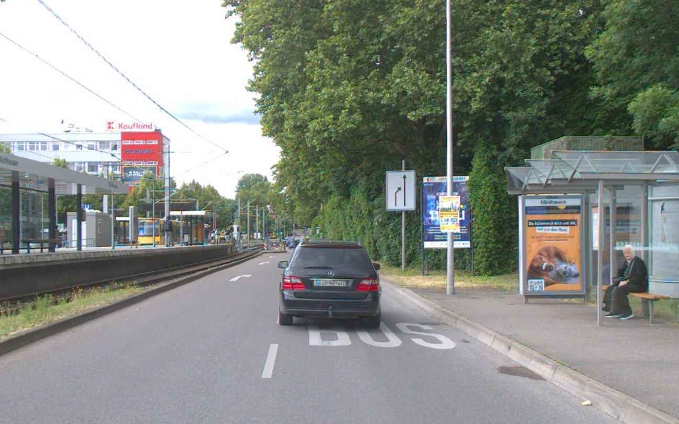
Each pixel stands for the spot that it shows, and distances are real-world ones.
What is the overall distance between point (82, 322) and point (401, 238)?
2615 cm

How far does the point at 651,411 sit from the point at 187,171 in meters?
52.3

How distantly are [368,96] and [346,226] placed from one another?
32477mm

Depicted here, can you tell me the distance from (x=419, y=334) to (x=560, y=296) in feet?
17.3

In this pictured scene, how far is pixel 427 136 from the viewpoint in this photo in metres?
40.4

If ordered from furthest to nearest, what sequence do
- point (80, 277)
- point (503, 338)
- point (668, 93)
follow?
point (80, 277) > point (668, 93) > point (503, 338)

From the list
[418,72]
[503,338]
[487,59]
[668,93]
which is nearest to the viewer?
[503,338]

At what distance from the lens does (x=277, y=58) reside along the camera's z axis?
36.3 m

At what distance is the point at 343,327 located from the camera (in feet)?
48.3

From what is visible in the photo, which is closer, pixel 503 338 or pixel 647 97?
pixel 503 338

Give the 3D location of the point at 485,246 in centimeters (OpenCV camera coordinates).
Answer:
(557, 128, 3275)

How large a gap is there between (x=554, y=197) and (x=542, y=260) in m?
1.29

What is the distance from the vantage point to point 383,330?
47.4 feet

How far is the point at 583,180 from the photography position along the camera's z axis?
14804 millimetres

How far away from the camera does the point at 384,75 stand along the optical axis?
3697 centimetres

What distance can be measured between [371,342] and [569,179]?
194 inches

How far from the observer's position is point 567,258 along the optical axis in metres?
17.7

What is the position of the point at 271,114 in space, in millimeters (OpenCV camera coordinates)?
(-3235, -4393, 39921)

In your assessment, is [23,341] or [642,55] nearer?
[23,341]

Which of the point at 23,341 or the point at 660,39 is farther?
the point at 660,39

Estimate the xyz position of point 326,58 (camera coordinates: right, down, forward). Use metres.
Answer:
(-0.60, -6.42, 37.25)

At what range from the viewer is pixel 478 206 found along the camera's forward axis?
107ft

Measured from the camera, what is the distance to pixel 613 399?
7970 millimetres
